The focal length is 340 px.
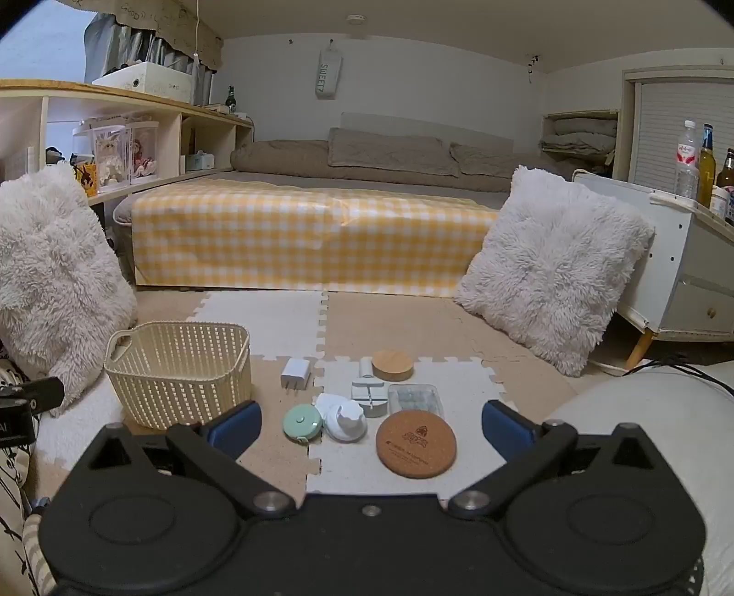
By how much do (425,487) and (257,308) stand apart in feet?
1.73

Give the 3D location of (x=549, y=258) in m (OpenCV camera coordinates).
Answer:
(0.332, -0.111, 0.579)

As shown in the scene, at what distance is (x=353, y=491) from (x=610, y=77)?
2.20 metres

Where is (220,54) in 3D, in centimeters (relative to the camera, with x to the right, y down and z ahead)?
(-99.8, -171.3, 155.8)

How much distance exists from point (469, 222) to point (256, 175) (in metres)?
1.33

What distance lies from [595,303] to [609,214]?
0.578ft

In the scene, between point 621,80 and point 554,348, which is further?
point 621,80

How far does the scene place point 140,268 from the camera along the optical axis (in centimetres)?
71.9

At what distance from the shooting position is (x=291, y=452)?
375 mm

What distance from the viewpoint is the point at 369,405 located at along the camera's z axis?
1.430 ft

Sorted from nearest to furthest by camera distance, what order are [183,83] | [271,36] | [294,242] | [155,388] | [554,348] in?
1. [155,388]
2. [554,348]
3. [294,242]
4. [183,83]
5. [271,36]

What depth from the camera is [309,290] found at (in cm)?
81.3

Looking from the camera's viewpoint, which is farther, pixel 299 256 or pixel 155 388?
pixel 299 256

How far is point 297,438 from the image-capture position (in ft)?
1.25

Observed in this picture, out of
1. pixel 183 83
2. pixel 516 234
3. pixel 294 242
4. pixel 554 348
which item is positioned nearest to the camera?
pixel 554 348

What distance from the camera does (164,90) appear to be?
77.6cm

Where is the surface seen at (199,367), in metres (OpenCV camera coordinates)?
(-0.265, 0.076, 0.467)

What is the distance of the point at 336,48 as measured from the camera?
164.7cm

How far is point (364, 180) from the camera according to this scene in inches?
66.61

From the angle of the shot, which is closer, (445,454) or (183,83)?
(445,454)

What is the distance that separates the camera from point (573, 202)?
0.56m

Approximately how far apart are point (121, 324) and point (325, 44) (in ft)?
6.81

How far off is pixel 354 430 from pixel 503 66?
2479mm
